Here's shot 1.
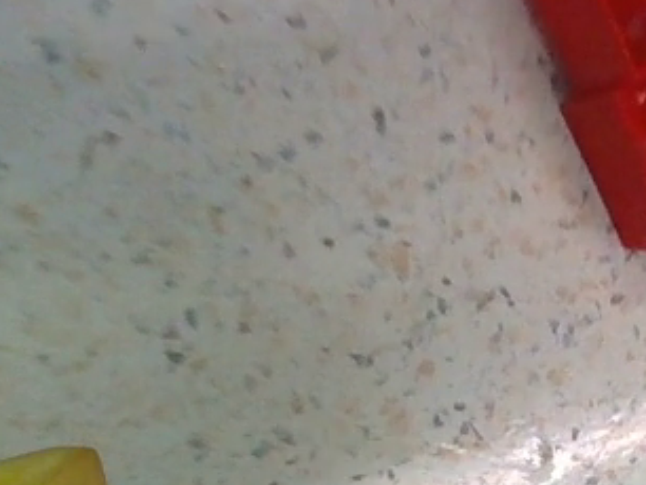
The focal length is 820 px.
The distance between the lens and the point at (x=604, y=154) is 14 cm.
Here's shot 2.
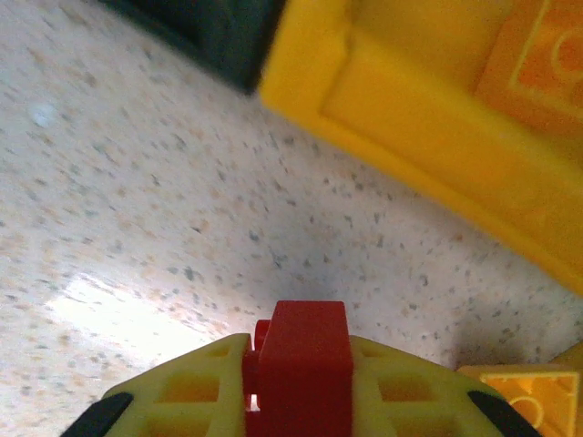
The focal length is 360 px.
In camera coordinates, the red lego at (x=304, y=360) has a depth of 7 cm.
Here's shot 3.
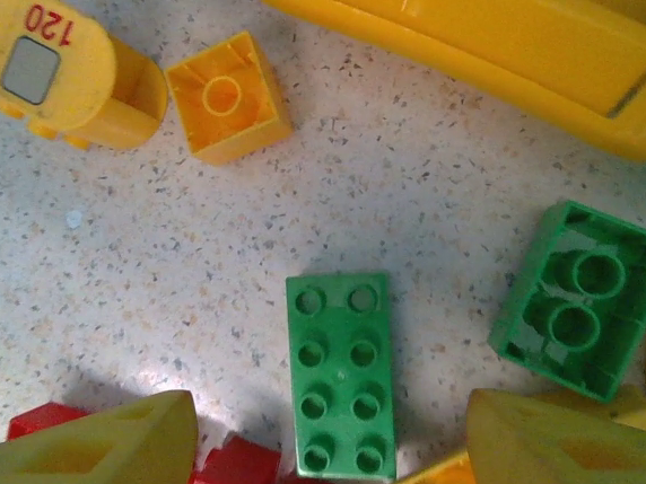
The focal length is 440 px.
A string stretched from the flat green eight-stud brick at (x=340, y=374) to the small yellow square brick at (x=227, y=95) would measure 10 cm.
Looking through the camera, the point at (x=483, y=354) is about 15 cm away.
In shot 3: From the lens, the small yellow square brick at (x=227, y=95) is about 15 cm away.
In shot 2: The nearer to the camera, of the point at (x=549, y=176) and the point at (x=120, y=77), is the point at (x=549, y=176).
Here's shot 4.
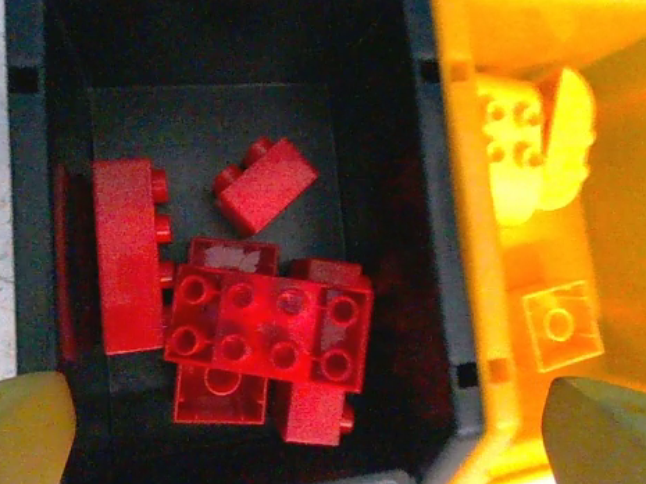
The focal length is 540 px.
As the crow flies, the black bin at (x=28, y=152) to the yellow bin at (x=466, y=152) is 12 cm.
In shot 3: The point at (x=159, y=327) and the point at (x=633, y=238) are 16 cm apart.
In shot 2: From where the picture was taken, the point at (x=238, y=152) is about 12 cm away.
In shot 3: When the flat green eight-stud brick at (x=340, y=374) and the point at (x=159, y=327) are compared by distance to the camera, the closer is the flat green eight-stud brick at (x=340, y=374).
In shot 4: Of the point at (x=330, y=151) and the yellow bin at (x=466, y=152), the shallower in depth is the yellow bin at (x=466, y=152).
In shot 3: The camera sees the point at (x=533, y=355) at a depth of 13 cm.
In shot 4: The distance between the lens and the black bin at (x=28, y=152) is 13 cm.
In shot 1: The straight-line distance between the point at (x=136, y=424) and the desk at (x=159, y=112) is 5 cm.
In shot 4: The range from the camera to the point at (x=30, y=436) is 8 cm.
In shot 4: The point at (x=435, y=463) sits 17 cm from the camera.
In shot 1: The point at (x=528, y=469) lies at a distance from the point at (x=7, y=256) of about 10 cm.
